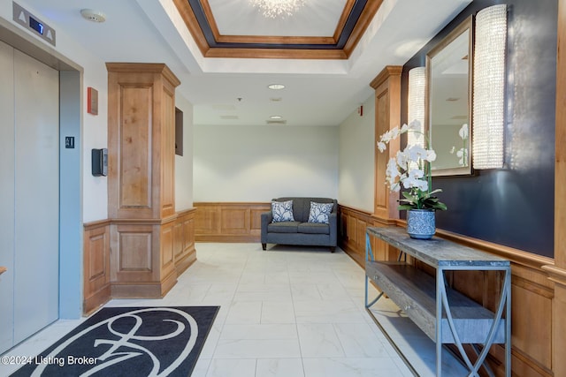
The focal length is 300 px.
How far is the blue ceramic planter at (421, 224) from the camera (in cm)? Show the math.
Opposite edges: (421, 209), (421, 239)
Physical size ≈ 20.9 cm
Size in the image = 239 − 209 = 30 px
Distance from the camera = focal length × physical size ÷ size in the image = 300 × 20.9 ÷ 30 = 209.0 cm
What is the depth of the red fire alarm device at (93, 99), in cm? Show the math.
Opposite edges: (92, 87), (92, 115)
Physical size ≈ 25.5 cm
Size in the image = 115 − 87 = 28 px
Distance from the camera = focal length × physical size ÷ size in the image = 300 × 25.5 ÷ 28 = 273.2 cm
